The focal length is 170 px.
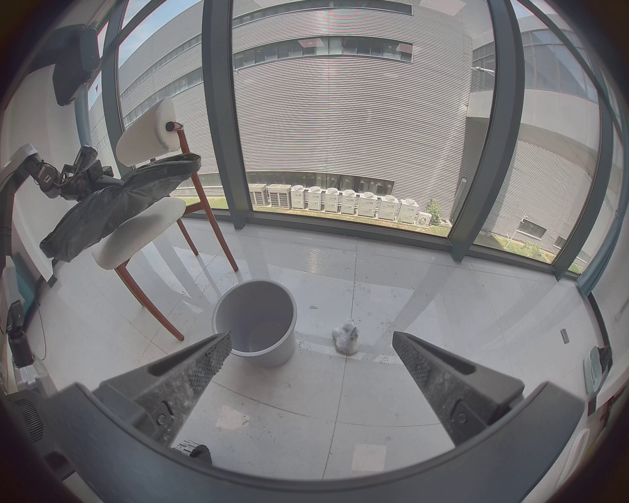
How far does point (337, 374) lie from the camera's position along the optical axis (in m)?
0.49

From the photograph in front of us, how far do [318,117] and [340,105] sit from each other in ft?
0.42

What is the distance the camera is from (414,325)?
0.59 metres

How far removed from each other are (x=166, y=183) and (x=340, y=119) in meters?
0.83

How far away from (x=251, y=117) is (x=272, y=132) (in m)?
0.17

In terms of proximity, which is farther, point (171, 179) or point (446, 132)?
point (446, 132)

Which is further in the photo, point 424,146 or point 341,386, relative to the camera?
point 424,146

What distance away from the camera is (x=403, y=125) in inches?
26.27

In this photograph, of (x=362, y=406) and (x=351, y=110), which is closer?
(x=362, y=406)

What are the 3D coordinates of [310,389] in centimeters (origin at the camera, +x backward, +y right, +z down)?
(-44.9, -1.2, 43.3)

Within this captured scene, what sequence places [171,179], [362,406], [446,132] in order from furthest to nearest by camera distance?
[446,132]
[362,406]
[171,179]

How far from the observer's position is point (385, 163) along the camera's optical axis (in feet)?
2.67

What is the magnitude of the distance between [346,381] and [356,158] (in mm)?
1002

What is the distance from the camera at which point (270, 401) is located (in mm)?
410

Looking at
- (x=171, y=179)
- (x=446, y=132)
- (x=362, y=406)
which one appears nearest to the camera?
(x=171, y=179)

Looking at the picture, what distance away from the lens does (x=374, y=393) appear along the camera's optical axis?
1.397 feet

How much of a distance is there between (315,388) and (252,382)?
0.21 meters

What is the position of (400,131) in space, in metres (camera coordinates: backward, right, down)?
(-0.687, 0.440, -0.612)

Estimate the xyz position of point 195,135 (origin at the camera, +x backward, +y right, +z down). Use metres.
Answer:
(-0.864, -0.802, -0.794)

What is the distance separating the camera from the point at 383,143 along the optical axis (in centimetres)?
74.1

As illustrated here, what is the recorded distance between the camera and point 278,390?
441 millimetres

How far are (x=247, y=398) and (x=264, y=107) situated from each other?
1319 mm

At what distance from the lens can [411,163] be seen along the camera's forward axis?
0.76 meters
